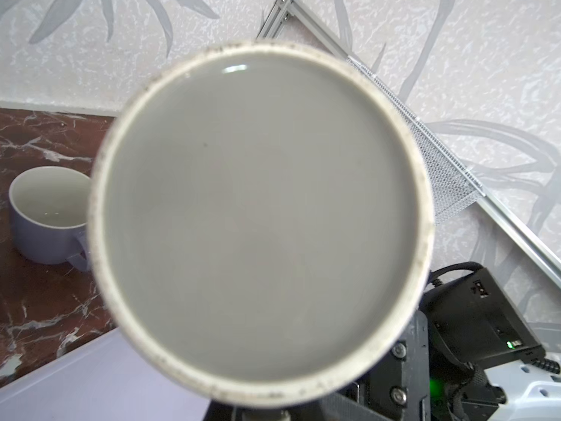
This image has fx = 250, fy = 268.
How far away from the viewer does the spot at <226, 38> sit? Report lengths in centimeters.
Answer: 63.7 cm
Depth to the spot at <462, 67>, please. Report lengths in centimeters.
Answer: 51.9 cm
Which has the larger depth value, the spot at <10, 292> or the spot at <427, 147>?
Answer: the spot at <427, 147>
What depth would a depth sensor at the camera report for the spot at <397, 33>? Report lengths in centimeters.
Answer: 56.2 cm
Tell me the distance from the viewpoint to the spot at <10, 143>. Report lengths in centimeters.
Answer: 36.3 cm
